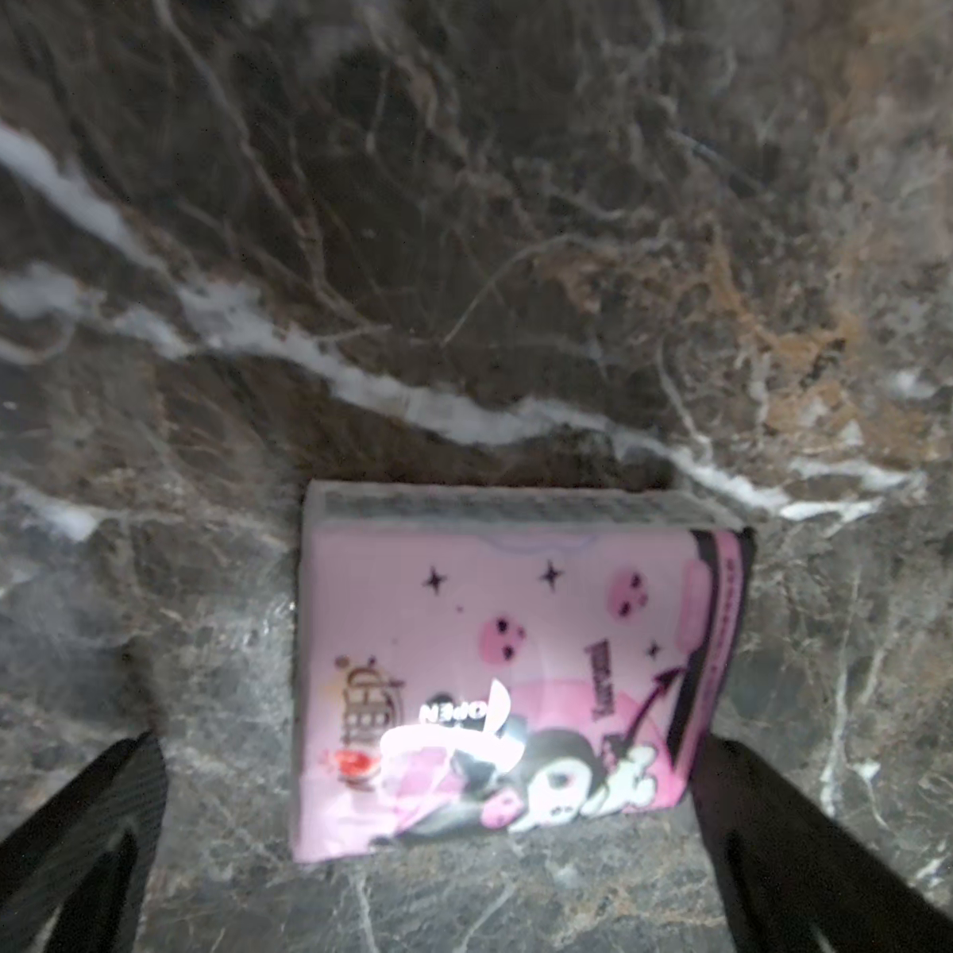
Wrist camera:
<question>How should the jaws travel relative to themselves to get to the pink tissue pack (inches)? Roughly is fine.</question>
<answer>right 0 inches, up 1 inch and back 0 inches</answer>
